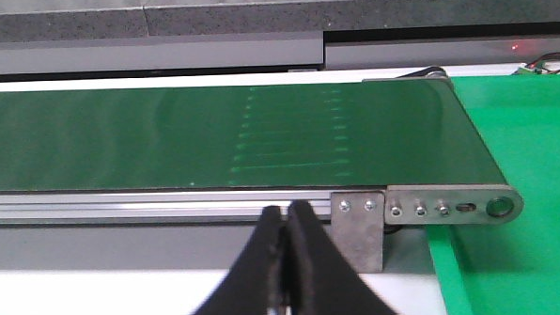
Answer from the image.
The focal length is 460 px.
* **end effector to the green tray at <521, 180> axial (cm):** 24.8
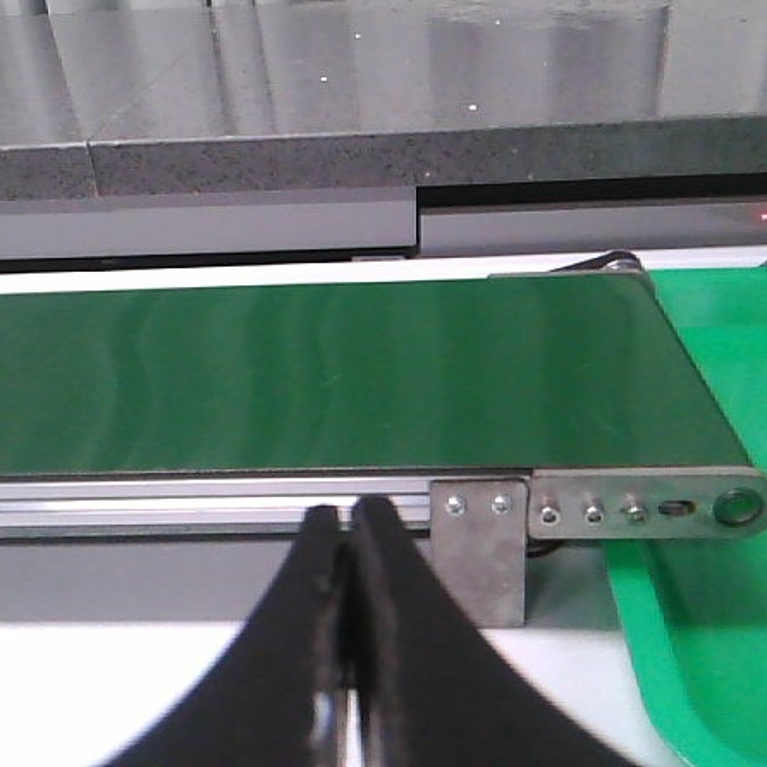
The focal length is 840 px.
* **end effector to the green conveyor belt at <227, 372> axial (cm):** 22.9
